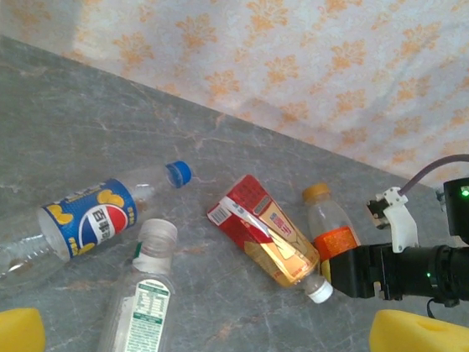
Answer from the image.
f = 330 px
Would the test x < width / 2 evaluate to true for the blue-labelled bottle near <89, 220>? yes
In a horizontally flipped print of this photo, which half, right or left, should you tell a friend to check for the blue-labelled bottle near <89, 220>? right
